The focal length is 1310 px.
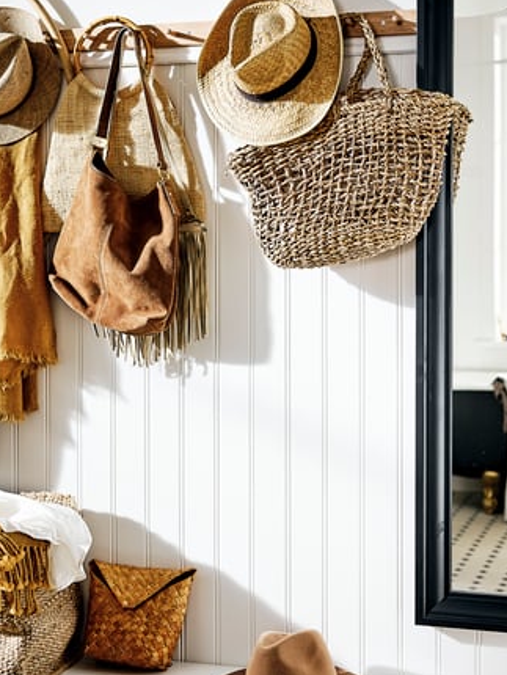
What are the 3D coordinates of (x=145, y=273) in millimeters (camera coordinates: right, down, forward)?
(-220, -129, 2658)

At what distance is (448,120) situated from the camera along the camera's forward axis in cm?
249

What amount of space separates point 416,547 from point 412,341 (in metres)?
0.42

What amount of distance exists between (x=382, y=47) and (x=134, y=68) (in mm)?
539

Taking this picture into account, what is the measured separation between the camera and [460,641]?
2.67 m

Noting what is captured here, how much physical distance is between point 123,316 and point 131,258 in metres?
0.12

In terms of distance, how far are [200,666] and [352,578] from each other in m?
0.39

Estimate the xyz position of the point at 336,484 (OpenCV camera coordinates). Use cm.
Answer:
(18, 31, 276)

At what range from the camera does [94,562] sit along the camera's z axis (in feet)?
9.33

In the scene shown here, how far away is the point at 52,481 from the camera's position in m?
2.95

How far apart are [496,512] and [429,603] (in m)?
0.23

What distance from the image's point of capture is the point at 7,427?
298 centimetres

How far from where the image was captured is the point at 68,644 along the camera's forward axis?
9.04 ft

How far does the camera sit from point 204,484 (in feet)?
9.34

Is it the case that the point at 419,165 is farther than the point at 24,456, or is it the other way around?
the point at 24,456

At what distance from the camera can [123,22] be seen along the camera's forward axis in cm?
277

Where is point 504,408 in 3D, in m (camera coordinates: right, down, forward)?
(0.51, 0.15, 2.66)

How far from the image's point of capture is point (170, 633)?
2734 mm

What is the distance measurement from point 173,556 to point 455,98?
1.15 meters

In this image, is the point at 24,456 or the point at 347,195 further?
the point at 24,456
